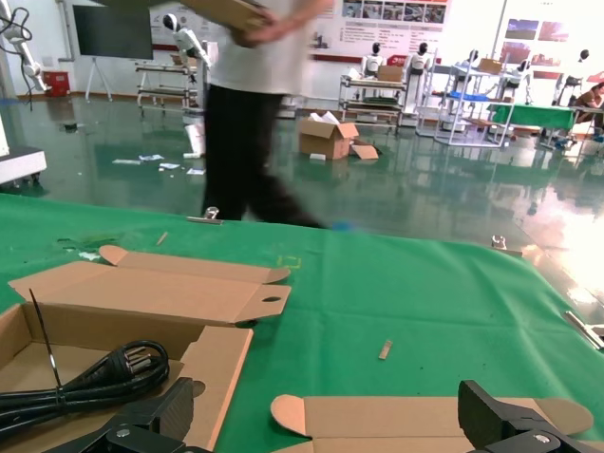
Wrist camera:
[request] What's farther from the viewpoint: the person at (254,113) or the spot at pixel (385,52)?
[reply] The spot at pixel (385,52)
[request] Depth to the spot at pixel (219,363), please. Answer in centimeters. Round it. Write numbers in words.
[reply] Thirty-four centimetres
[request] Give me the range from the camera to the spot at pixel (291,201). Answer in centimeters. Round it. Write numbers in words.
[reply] One hundred forty-four centimetres
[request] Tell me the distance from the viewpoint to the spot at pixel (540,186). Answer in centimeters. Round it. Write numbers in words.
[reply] Three hundred seventy-eight centimetres
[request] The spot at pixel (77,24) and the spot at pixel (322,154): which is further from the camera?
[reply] The spot at pixel (77,24)
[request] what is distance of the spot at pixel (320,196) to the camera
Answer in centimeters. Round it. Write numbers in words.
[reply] Three hundred seventeen centimetres
